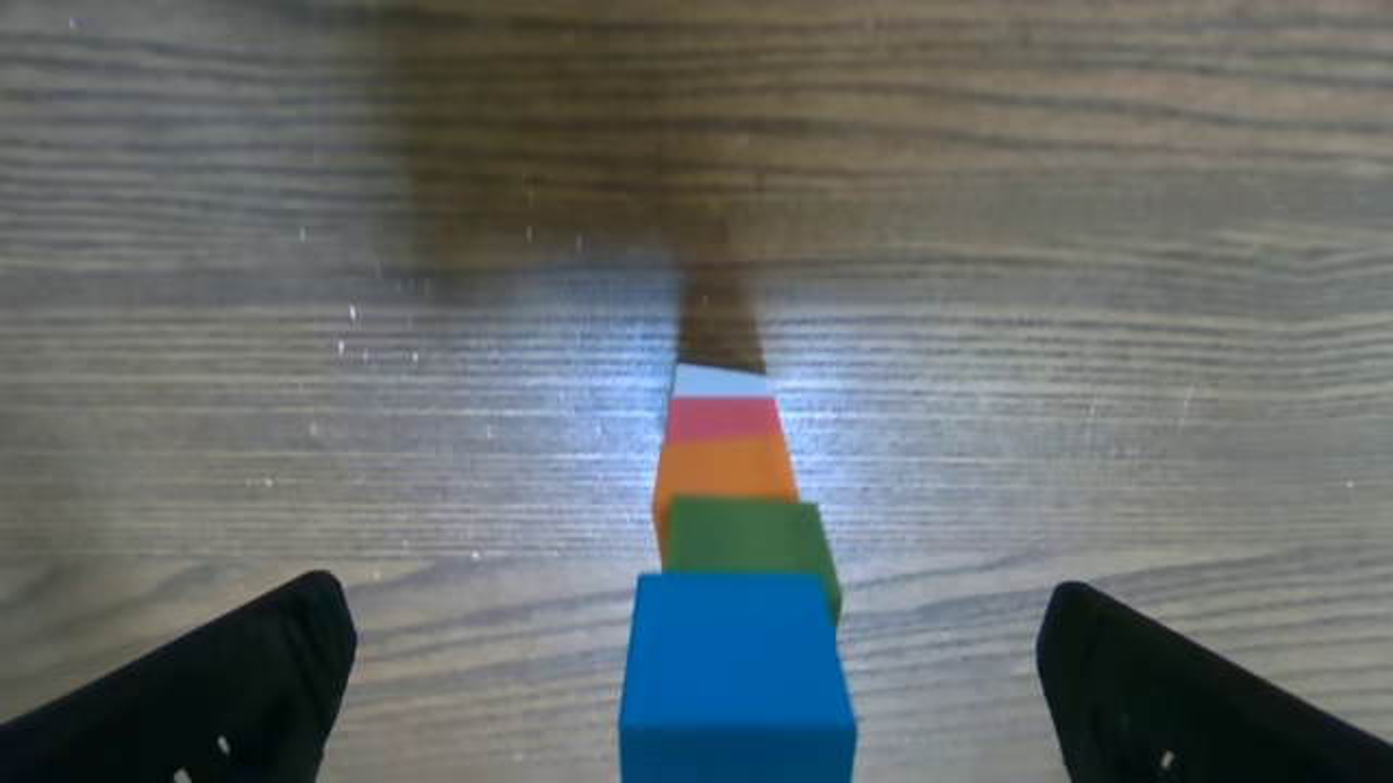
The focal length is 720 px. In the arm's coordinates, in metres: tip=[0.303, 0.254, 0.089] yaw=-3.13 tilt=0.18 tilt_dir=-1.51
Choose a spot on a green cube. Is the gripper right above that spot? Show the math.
Green cube: at (752, 540)
Going straight down, the gripper lands at: (695, 617)
Offset right in the picture ≈ 0.009 m
Offset up in the picture ≈ 0.003 m
Picture right, in the arm's axes = (cos(yaw), sin(yaw)) = (cos(-3.13), sin(-3.13)) = (-1.000, -0.012)
Picture up, in the arm's axes = (-sin(yaw), cos(yaw)) = (0.012, -1.000)
Move = offset right · picture right + offset up · picture up = 0.009 · (-1.000, -0.012) + 0.003 · (0.012, -1.000) = (-0.009, -0.003) m
Target = tip + move = (0.303, 0.254) + (-0.009, -0.003) = (0.294, 0.251) m
Length of the move = √((-0.009)² + (-0.003)²) = 0.009 m
Lined up (within 0.02 m)? 0.009 < 0.02, so yes
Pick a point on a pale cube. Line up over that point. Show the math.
Pale cube: at (721, 381)
Going straight down, the gripper lands at: (695, 617)
Offset right in the picture ≈ 0.005 m
Offset up in the picture ≈ 0.005 m
Picture right, in the arm's axes = (cos(yaw), sin(yaw)) = (cos(-3.13), sin(-3.13)) = (-1.000, -0.012)
Picture up, in the arm's axes = (-sin(yaw), cos(yaw)) = (0.012, -1.000)
Move = offset right · picture right + offset up · picture up = 0.005 · (-1.000, -0.012) + 0.005 · (0.012, -1.000) = (-0.005, -0.005) m
Target = tip + move = (0.303, 0.254) + (-0.005, -0.005) = (0.298, 0.249) m
Length of the move = √((-0.005)² + (-0.005)²) = 0.007 m
Lined up before moving (within 0.02 m)? 0.007 < 0.02, so yes
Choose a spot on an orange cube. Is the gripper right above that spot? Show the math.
Orange cube: at (725, 470)
Going straight down, the gripper lands at: (695, 617)
Offset right in the picture ≈ 0.005 m
Offset up in the picture ≈ 0.005 m
Picture right, in the arm's axes = (cos(yaw), sin(yaw)) = (cos(-3.13), sin(-3.13)) = (-1.000, -0.012)
Picture up, in the arm's axes = (-sin(yaw), cos(yaw)) = (0.012, -1.000)
Move = offset right · picture right + offset up · picture up = 0.005 · (-1.000, -0.012) + 0.005 · (0.012, -1.000) = (-0.005, -0.005) m
Target = tip + move = (0.303, 0.254) + (-0.005, -0.005) = (0.298, 0.249) m
Length of the move = √((-0.005)² + (-0.005)²) = 0.007 m
Lined up (within 0.02 m)? 0.007 < 0.02, so yes
